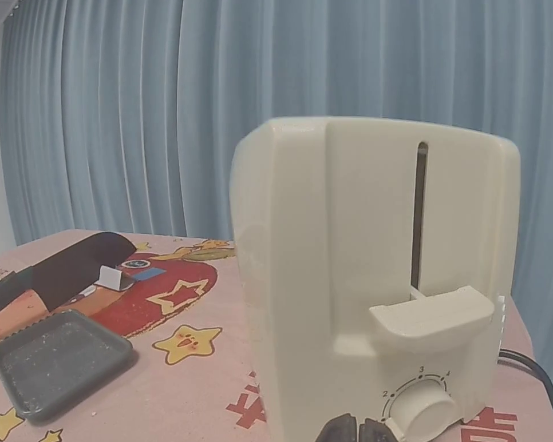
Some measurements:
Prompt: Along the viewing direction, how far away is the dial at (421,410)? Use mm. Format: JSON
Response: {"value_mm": 94}

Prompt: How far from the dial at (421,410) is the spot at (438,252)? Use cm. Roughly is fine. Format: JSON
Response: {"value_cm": 7}

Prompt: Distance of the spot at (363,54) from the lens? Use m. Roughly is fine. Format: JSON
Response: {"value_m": 0.85}

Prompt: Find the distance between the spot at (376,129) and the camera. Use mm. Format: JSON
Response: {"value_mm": 94}

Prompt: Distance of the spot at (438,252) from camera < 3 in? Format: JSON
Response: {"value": false}

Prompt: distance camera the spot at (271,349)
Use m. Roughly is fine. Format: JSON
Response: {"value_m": 0.10}

